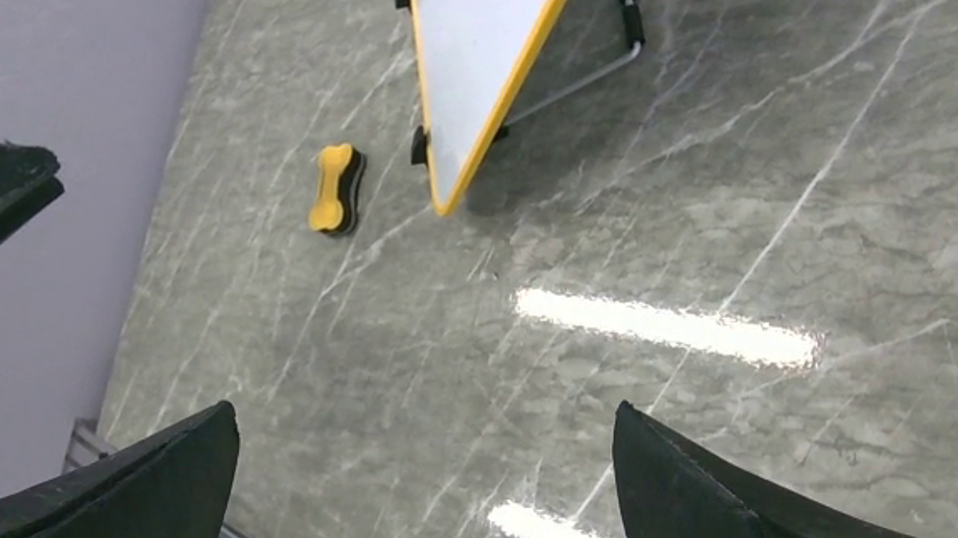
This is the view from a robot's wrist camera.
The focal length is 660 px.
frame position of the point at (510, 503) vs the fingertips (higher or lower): lower
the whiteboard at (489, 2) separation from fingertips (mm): 278
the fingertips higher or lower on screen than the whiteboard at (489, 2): lower
